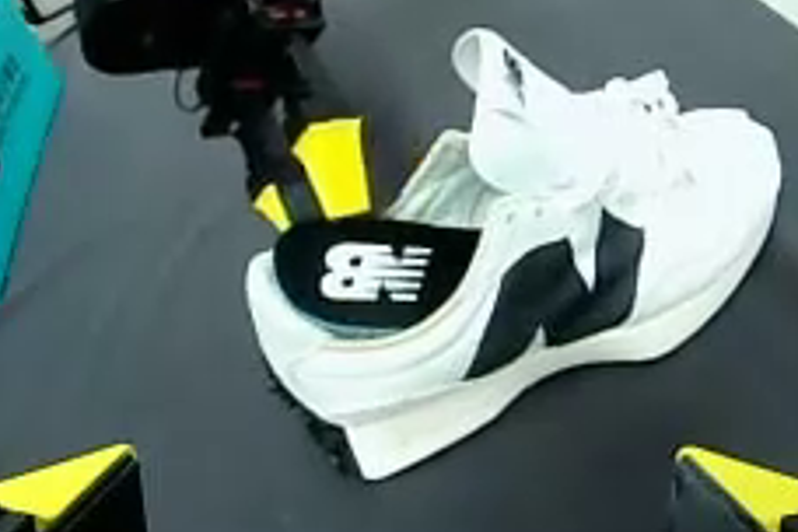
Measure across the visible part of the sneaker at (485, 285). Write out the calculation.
Actual span ≈ 23.1 cm
Endpoints: (347, 433), (668, 91)
Span in pixels = √((668 - 347)² + (433 - 91)²) = 469 px
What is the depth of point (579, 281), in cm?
33.1
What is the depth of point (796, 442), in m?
0.293
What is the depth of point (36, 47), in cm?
80.4
